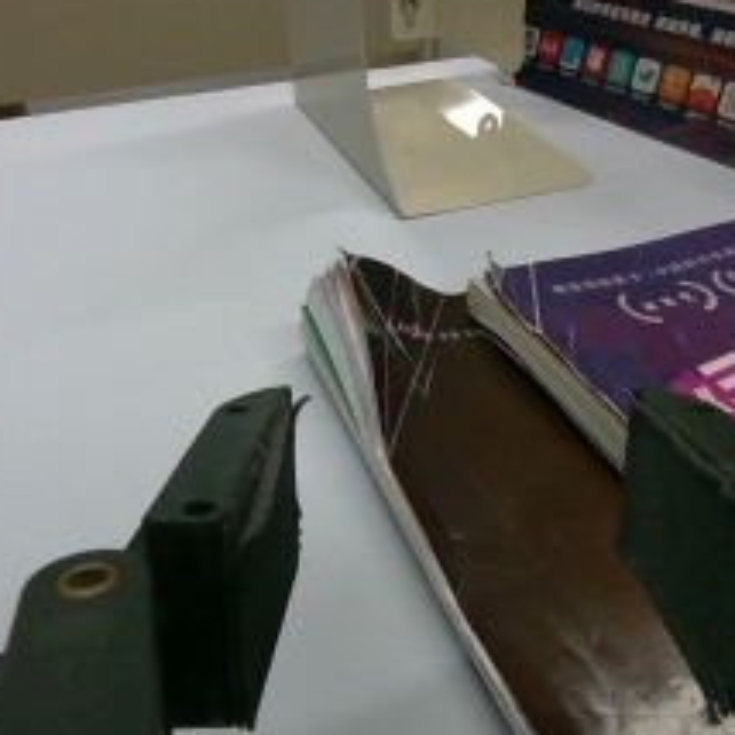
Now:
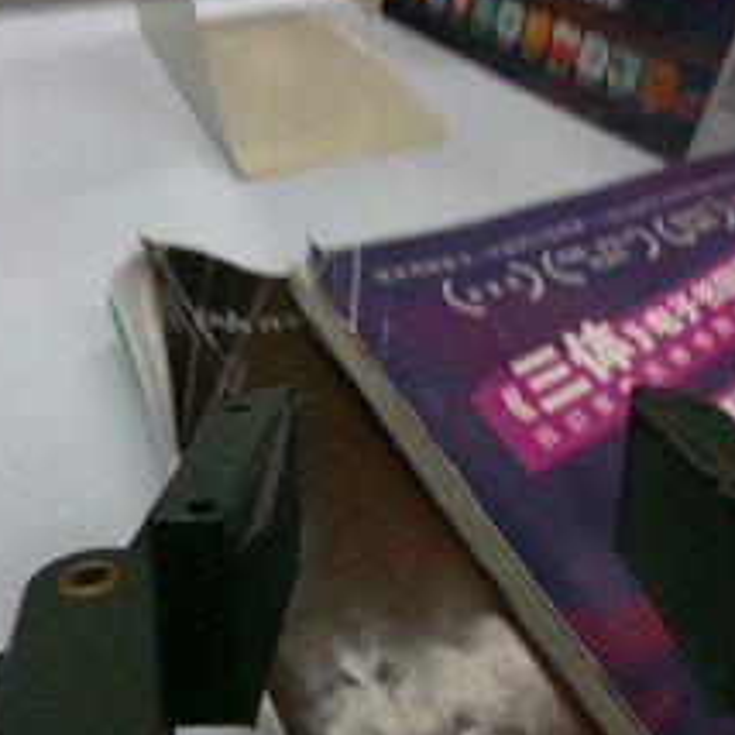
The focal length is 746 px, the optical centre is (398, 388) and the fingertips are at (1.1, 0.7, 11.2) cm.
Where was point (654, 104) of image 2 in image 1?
out of view
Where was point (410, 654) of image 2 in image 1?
[631, 634]
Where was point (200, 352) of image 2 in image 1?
[392, 354]
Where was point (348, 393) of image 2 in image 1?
[534, 392]
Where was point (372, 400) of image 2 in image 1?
[560, 397]
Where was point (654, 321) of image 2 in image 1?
out of view
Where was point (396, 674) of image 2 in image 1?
[619, 654]
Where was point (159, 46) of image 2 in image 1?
[313, 113]
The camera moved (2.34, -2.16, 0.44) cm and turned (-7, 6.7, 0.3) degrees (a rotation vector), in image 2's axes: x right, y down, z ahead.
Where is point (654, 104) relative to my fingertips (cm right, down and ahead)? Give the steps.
Match in image 1: out of view, so can't triangulate
Depth by eye ~ 27.3 cm
Right of the camera = (x - centre x) * depth / focal length = (654 - 398) * 27.3 / 746 = 9.4 cm
Down from the camera = (y - centre y) * depth / focal length = (104 - 388) * 27.3 / 746 = -10.4 cm
Offset = (right, down, depth) - fingertips = (9.4, -10.4, 27.3) - (1.1, 0.7, 11.2) = (8.3, -11.1, 16.1) cm
Is that point where the fingertips would close? no
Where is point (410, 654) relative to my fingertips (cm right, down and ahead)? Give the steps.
Match in image 1: (631, 634)
Lens distortion: small
Without the rotation = (631, 634) rotated by (7, -6.7, -0.3) degrees = (533, 530)
Shift in y = 530 - 654 = -124 px
Pixels from centre = 530 - 388 = 142 px
Depth = (focal length * move down - pixels from centre * move ahead) / shift = (746 * (-2.16) - 142 * 0.44) / (-124) = (-1611.36 - 62.48) / (-124) = -1673.84 / (-124) = 13.5 cm
Right of the camera = (x - centre x) * depth / focal length = (410 - 398) * 13.5 / 746 = 0.2 cm
Down from the camera = (y - centre y) * depth / focal length = (654 - 388) * 13.5 / 746 = 4.8 cm
Offset = (right, down, depth) - fingertips = (0.2, 4.8, 13.5) - (1.1, 0.7, 11.2) = (-0.9, 4.1, 2.3) cm
Is that point where the fingertips would close? no
